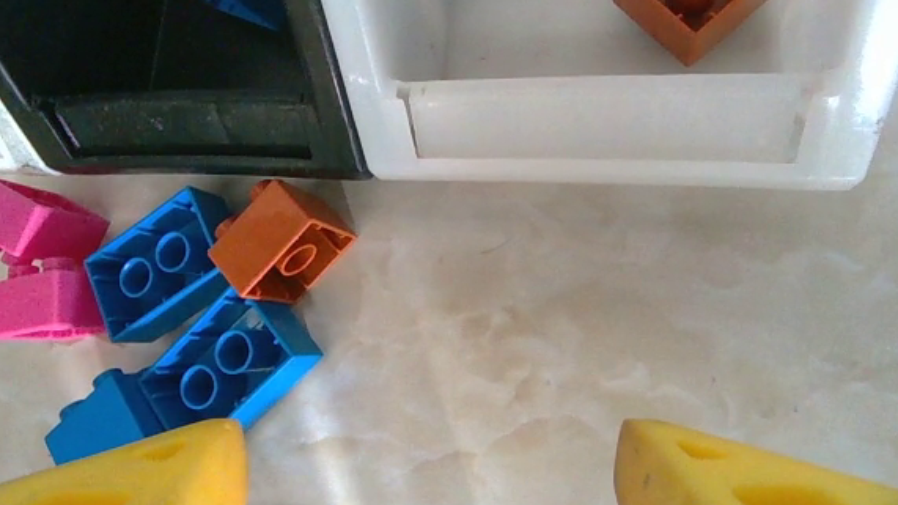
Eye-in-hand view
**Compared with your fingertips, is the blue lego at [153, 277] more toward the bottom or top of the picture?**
Top.

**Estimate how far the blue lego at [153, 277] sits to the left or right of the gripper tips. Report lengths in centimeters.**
9.0 centimeters to the left.

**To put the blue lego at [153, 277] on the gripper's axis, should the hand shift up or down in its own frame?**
Down.

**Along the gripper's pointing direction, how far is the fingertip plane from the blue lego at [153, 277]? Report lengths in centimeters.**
Around 10.4 centimeters.

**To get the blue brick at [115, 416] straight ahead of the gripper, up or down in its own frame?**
Down.

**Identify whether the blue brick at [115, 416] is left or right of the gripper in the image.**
Left.

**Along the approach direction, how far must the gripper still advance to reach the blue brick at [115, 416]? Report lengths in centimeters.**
Around 7.1 centimeters.

